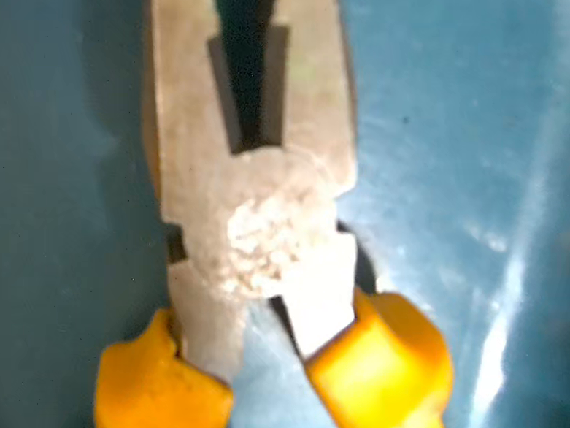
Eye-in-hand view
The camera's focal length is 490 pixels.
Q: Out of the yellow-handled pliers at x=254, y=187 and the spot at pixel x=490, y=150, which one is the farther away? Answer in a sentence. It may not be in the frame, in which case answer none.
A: That's the spot at pixel x=490, y=150.
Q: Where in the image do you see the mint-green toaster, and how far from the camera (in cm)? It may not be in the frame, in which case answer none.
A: none
